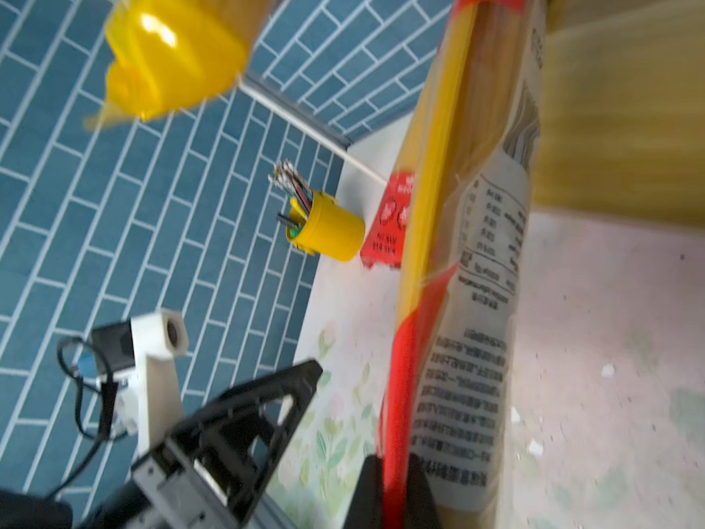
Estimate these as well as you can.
**Question:** For this image, determine the depth of the spot at pixel (360, 288). Use mm.
**Answer:** Around 597mm.

**Question:** Say the depth of the spot at pixel (86, 523). Use mm.
**Answer:** Around 212mm.

**Question:** does the spot at pixel (338, 132) exceed 1300mm in distance from the camera
**Answer:** No.

**Question:** what is distance between the spot at pixel (44, 178) and the spot at pixel (86, 523)
Use mm.
**Answer:** Around 515mm.

**Question:** What is the distance between the camera and the spot at pixel (44, 178), in mm?
**Answer:** Around 543mm.

**Question:** So how far away from us is the spot at pixel (691, 455) in this picture, in mm?
**Answer:** Around 218mm.

**Question:** The spot at pixel (32, 422) farther than the spot at pixel (628, 338) by, in mm?
**Answer:** Around 251mm.

**Question:** what is distance between the spot at pixel (32, 422) and the spot at pixel (360, 288)
Use mm.
**Answer:** Around 511mm.

